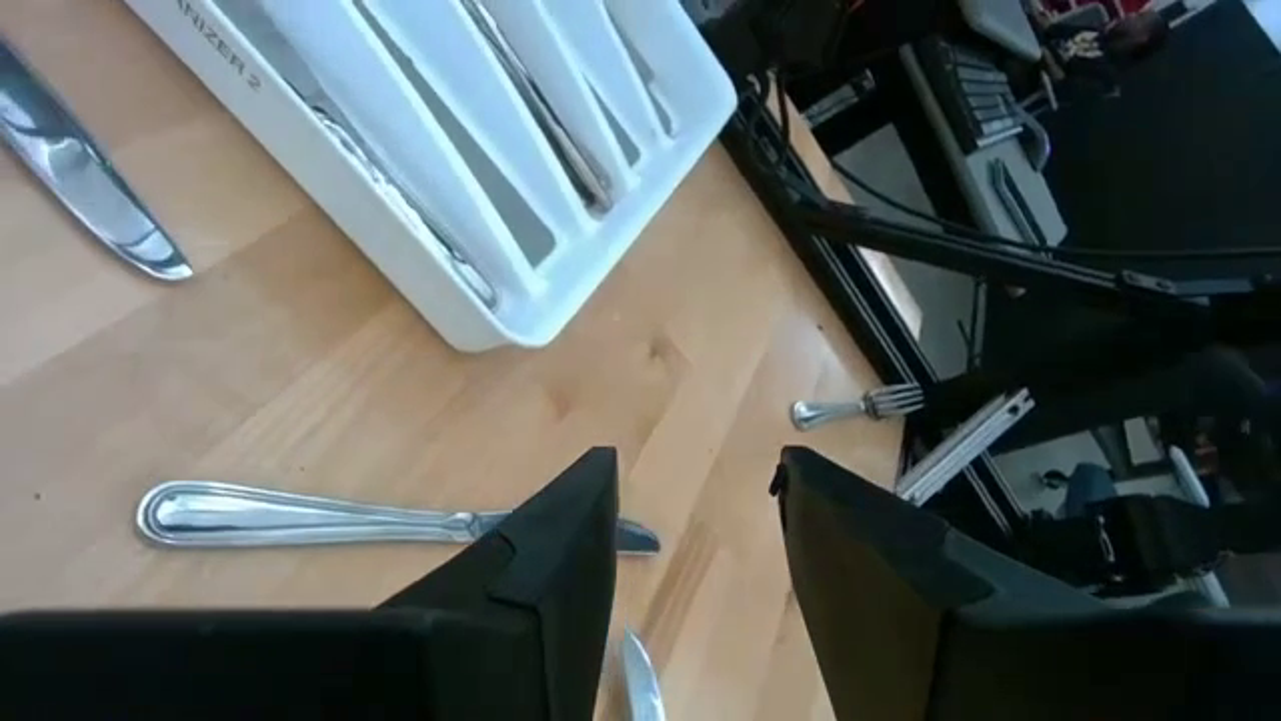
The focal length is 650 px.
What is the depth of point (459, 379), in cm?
28.1
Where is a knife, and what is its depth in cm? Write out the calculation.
Pixel: (43, 131)
Opposite edges: (55, 193), (99, 152)
Size in pixels = sqrt((99 - 55)^2 + (193 - 152)^2) = 60 px
Physical size: about 1.9 cm
Distance from the camera = focal length * physical size / size in pixels = 650 * 1.9 / 60 = 20.6 cm
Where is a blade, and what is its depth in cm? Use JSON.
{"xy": [637, 669], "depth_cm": 29.3}
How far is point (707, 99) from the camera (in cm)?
44.1
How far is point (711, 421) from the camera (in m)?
0.397
